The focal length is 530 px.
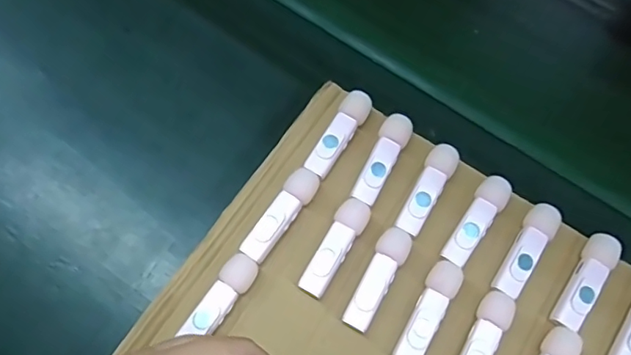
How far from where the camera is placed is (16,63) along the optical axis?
1.396ft

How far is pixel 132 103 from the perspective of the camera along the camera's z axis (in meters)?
0.414

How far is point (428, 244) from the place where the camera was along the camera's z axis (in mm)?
330

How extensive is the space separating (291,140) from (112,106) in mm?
153

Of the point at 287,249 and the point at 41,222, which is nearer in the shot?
the point at 287,249

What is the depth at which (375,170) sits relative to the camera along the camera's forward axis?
1.096 ft

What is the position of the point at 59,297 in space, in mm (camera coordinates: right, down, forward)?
(-170, 80, 354)

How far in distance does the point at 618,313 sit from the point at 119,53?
0.400 meters

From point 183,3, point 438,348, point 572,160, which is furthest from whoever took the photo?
point 572,160

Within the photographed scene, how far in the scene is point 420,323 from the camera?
0.305 metres

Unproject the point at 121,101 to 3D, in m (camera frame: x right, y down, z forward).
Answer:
(-0.151, -0.059, 0.414)

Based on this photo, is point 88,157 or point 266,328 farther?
point 88,157

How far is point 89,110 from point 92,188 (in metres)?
0.066

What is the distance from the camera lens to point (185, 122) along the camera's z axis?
41.1cm

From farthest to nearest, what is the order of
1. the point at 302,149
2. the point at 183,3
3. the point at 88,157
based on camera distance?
the point at 183,3 → the point at 88,157 → the point at 302,149

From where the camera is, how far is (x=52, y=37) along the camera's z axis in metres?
0.429

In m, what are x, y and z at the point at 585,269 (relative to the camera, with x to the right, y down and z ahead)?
(0.162, 0.055, 0.320)

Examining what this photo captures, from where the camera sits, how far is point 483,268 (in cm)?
32.8

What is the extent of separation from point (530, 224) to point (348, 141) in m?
0.124

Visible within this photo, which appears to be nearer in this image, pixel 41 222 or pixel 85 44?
pixel 41 222

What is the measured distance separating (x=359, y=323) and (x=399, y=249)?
49 mm

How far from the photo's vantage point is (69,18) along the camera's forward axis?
0.432m

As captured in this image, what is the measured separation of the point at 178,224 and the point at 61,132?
4.60 inches
